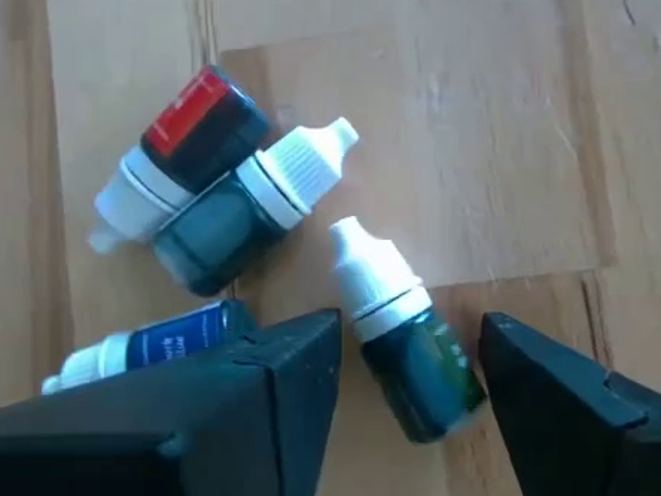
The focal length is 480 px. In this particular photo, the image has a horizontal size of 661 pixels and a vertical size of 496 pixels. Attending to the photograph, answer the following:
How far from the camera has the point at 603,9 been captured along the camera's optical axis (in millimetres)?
105

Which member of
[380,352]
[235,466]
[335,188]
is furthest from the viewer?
[335,188]

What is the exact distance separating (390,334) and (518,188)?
0.046m

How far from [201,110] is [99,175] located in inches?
1.62

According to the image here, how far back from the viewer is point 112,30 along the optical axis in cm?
12.6

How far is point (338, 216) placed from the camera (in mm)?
115

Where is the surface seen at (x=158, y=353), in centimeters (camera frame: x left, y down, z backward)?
(3.5, 2.2, -10.3)

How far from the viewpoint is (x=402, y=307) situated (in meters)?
0.094

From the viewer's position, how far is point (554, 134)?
0.107m

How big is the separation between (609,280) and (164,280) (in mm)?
106

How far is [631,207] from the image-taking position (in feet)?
0.339

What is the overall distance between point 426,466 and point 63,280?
0.101 meters

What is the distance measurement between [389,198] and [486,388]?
49 millimetres

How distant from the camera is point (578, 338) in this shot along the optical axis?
105 millimetres

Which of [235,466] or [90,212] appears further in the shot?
[90,212]

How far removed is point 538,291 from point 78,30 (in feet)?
0.432

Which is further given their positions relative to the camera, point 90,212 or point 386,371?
point 90,212

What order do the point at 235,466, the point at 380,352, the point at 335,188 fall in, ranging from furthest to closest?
the point at 335,188 → the point at 380,352 → the point at 235,466

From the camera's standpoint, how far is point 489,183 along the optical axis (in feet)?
0.358

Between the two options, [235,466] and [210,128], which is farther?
[210,128]

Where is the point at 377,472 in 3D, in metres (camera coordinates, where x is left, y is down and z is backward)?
(-0.011, 0.053, -0.113)

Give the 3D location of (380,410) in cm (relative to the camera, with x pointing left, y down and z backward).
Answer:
(-1.2, 3.8, -11.3)

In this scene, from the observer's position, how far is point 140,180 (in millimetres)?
105
